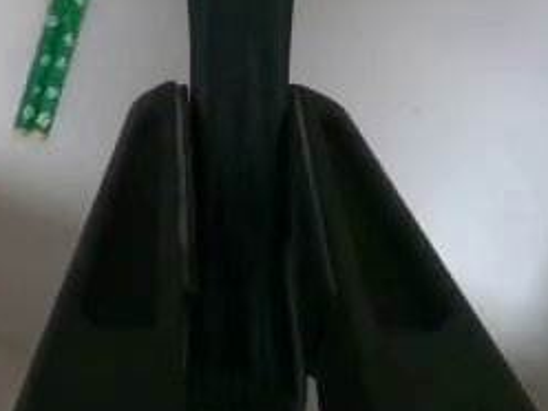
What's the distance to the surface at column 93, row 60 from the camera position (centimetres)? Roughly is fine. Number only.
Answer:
28
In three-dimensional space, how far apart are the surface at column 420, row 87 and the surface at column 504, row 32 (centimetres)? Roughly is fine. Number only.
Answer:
4
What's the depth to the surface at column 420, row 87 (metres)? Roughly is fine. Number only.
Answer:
0.29
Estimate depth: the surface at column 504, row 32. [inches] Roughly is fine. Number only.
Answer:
11
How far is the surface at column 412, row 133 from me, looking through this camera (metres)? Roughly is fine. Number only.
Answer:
0.30
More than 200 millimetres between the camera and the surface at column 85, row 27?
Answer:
yes
